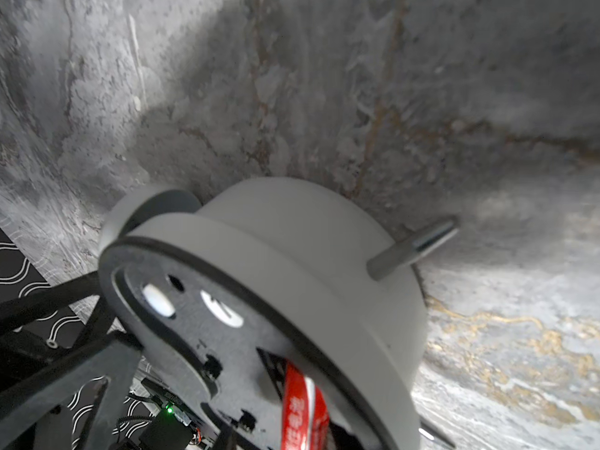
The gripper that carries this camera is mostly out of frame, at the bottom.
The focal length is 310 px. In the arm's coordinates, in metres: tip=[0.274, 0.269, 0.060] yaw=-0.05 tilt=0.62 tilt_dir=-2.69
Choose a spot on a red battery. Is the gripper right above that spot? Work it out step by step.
Red battery: at (300, 442)
Spot straight below the gripper: (287, 444)
Error right in the picture ~ 0.006 m
Error up in the picture ~ 0.017 m
Picture right, in the arm's axes = (cos(yaw), sin(yaw)) = (cos(-0.05), sin(-0.05)) = (0.999, -0.050)
Picture up, in the arm's axes = (-sin(yaw), cos(yaw)) = (0.050, 0.999)
Move = error right * picture right + error up * picture up = 0.006 * (0.999, -0.050) + 0.017 * (0.050, 0.999) = (0.007, 0.017) m
New position = tip + move = (0.274, 0.269) + (0.007, 0.017) = (0.281, 0.286) m
Distance to move = sqrt(0.007**2 + 0.017**2) = 0.018 m
Lined up (within 0.02 m)? 0.018 < 0.02, so yes
